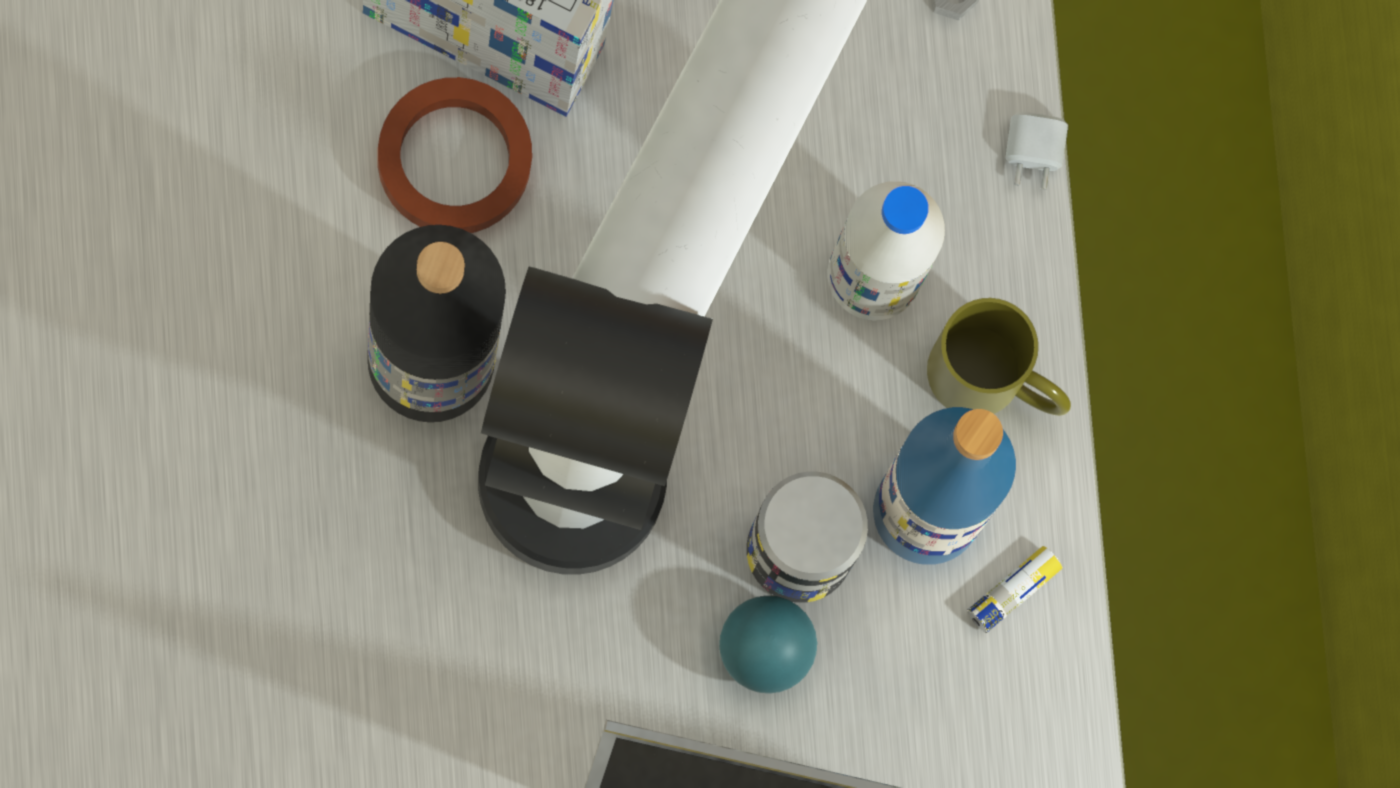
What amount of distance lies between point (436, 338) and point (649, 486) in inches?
6.64

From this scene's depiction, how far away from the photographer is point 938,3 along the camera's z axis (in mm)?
3774

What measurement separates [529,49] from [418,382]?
0.244m

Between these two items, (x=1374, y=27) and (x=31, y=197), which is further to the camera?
(x=1374, y=27)

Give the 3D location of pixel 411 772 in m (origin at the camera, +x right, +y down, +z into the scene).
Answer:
(-0.197, 0.258, 3.664)

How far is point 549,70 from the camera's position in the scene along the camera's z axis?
3.660 m

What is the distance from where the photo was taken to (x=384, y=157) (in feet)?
12.200

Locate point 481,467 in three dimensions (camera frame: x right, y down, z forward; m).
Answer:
(-0.149, 0.050, 3.674)

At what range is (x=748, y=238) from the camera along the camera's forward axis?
3.750 meters

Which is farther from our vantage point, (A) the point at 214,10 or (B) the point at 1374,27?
(B) the point at 1374,27

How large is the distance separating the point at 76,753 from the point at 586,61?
586 mm

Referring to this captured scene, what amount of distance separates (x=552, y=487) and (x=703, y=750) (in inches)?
7.90

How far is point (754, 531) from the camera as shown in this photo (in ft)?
11.926

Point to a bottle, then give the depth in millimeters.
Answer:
(434,322), 3455 millimeters

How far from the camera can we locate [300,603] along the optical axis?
3.680 m

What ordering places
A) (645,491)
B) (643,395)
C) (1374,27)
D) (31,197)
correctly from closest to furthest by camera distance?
(643,395), (645,491), (31,197), (1374,27)

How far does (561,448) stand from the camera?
2.977m

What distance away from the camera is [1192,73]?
4771mm

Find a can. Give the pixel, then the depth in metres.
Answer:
(806, 536), 3.602 metres
